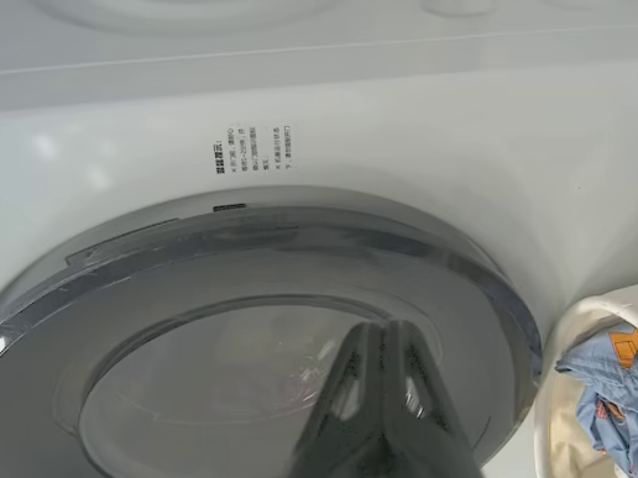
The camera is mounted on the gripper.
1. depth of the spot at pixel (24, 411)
47.6 cm, roughly.
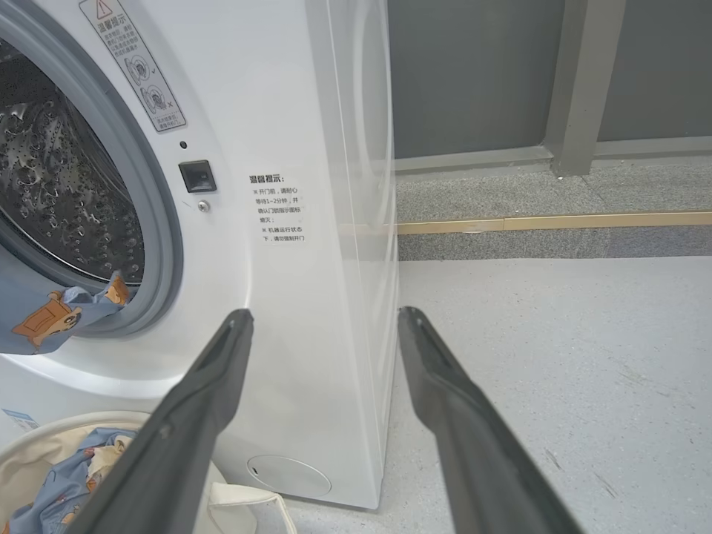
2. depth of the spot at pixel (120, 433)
40.7 cm, roughly.
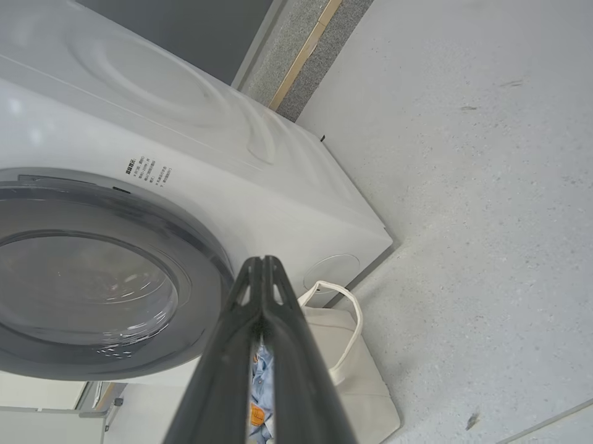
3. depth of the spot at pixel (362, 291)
64.0 cm, roughly.
